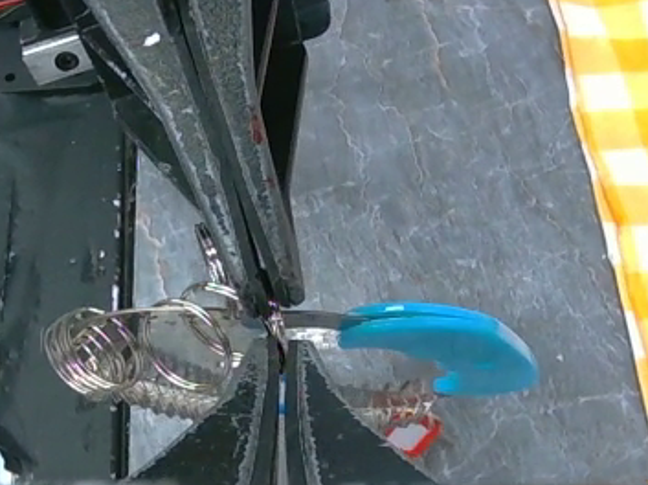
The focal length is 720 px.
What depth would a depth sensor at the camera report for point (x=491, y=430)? Maybe 35.0 cm.
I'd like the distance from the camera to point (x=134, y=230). Depth: 39.0 cm.
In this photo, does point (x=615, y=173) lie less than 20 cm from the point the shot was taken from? No.
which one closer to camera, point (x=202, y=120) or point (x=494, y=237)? That's point (x=202, y=120).
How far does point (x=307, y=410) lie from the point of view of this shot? Somewhere near 10.5 cm.
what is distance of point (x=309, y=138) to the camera It's about 41.4 cm away.
